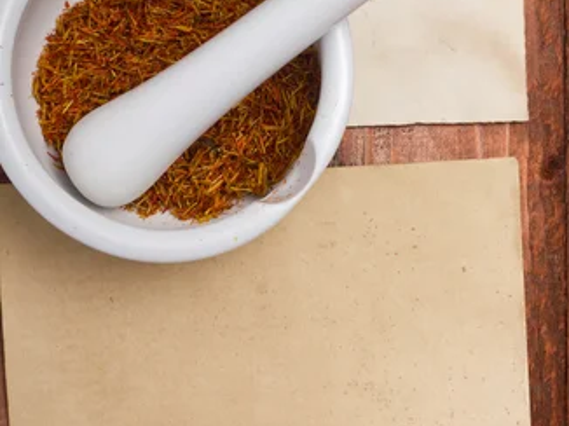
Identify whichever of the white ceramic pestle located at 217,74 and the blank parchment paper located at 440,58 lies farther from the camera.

The blank parchment paper

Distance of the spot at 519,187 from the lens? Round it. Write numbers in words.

Sixty-two centimetres

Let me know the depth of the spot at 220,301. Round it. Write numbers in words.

Sixty-two centimetres

